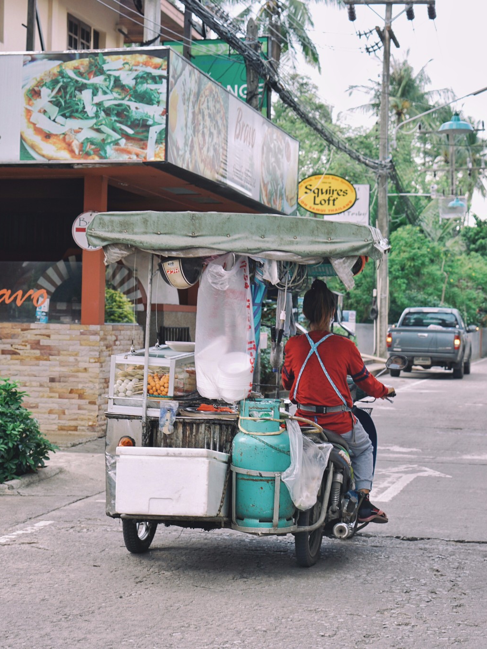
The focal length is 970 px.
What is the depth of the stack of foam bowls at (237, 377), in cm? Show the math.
Endpoints: (234, 351), (234, 402)
Physical size ≈ 33.6 cm
Apparent size = 402 - 351 = 51 px
Depth = focal length × physical size / apparent size = 970 × 33.6 / 51 = 639.1 cm
